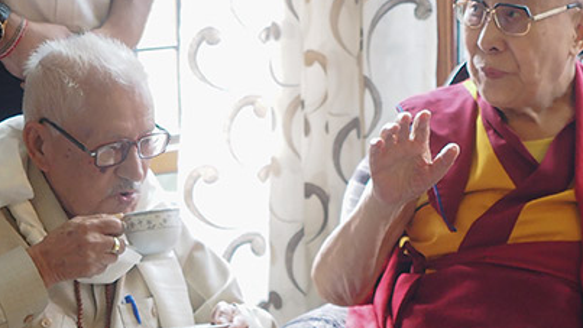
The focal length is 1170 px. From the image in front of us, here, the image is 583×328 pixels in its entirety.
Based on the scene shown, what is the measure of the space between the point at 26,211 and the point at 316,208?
112cm

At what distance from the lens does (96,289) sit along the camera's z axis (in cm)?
189

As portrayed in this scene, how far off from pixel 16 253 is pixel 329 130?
1.27 meters

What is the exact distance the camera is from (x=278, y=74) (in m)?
2.80

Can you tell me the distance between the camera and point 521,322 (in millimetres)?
2038

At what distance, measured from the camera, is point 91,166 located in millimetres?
1810

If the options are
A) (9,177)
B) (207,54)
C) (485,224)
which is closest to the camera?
(9,177)

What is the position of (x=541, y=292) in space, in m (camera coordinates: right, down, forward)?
(0.45, 0.23, 2.06)

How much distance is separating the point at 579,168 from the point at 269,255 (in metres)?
0.96

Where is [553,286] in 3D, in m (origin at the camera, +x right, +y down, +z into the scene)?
(0.47, 0.22, 2.07)

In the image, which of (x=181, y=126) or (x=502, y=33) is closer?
(x=502, y=33)

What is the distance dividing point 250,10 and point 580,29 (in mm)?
838

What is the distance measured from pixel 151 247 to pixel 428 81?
50.9 inches

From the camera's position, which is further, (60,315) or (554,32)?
(554,32)

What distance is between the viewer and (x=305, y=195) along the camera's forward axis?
112 inches

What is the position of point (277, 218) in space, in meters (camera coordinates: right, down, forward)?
(-0.03, 0.13, 2.83)

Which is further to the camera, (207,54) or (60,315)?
(207,54)

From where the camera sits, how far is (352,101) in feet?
9.44

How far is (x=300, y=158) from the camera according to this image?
2.84m

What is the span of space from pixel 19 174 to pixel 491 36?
0.90m

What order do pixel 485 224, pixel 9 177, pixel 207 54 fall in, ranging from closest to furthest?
1. pixel 9 177
2. pixel 485 224
3. pixel 207 54

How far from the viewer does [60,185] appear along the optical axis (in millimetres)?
1847

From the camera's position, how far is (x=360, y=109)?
9.52 feet
